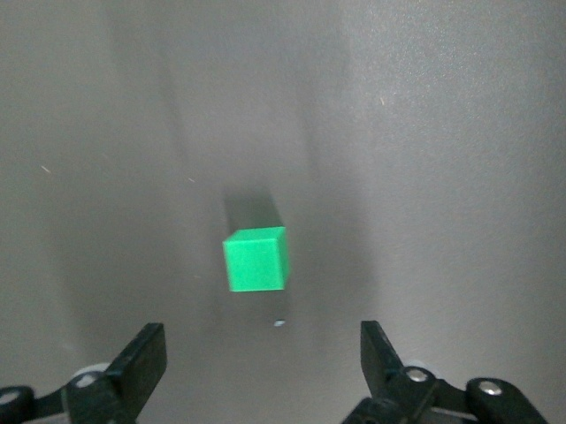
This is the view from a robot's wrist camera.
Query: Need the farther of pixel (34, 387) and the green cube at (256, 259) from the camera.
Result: pixel (34, 387)
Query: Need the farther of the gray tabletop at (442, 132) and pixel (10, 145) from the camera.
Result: pixel (10, 145)
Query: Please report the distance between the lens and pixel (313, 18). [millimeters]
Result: ~220 mm
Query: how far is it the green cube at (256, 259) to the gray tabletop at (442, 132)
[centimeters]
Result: ~14.6 cm
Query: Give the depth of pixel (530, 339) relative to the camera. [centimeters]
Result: ~23.8 cm
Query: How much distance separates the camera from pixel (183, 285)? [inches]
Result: ~10.8 in
